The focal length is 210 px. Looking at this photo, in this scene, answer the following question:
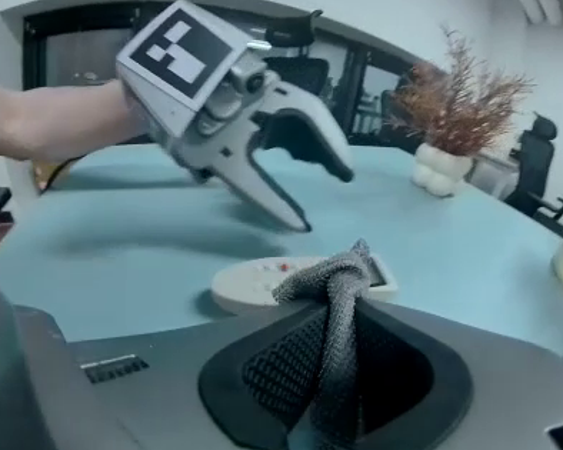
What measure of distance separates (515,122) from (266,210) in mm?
3128

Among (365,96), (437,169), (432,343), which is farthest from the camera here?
(365,96)

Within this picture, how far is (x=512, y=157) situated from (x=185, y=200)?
2402 millimetres

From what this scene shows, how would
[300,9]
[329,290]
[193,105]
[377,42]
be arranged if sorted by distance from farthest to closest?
1. [377,42]
2. [300,9]
3. [193,105]
4. [329,290]

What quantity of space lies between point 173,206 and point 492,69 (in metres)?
3.37

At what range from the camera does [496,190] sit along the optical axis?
106.5cm

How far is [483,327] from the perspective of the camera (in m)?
0.12

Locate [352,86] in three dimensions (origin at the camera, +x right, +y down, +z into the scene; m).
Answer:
(0.625, -1.331, 1.732)

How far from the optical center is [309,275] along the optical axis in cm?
11.0

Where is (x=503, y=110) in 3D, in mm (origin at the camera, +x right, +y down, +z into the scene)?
(334, -170, 189)

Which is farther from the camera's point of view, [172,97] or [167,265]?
[167,265]

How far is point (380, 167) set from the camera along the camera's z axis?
43.3 cm

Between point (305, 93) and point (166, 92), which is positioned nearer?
point (166, 92)

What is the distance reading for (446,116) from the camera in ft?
0.82

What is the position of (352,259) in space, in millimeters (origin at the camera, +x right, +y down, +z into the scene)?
(36, 18, 108)

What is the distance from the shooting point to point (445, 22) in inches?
45.77

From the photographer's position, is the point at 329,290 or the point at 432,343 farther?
the point at 329,290

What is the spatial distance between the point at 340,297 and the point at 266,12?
73.60 inches

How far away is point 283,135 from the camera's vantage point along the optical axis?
20.7cm

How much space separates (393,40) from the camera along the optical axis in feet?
4.23

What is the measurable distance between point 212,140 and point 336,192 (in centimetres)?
21.3

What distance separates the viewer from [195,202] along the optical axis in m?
0.28

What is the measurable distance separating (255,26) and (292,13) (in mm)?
304
